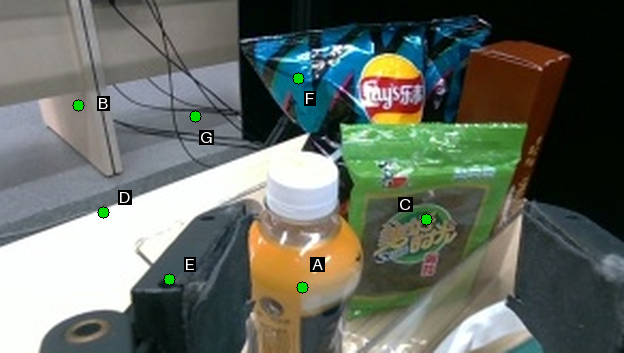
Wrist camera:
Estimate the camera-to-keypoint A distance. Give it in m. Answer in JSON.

{"result_m": 0.193}

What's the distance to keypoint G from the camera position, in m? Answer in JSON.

{"result_m": 2.126}

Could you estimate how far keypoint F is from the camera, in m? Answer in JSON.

{"result_m": 0.294}

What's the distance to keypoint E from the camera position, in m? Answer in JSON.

{"result_m": 0.072}

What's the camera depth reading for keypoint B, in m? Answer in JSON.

{"result_m": 1.642}

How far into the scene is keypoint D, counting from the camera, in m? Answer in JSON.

{"result_m": 0.449}

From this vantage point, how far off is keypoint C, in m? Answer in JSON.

{"result_m": 0.296}

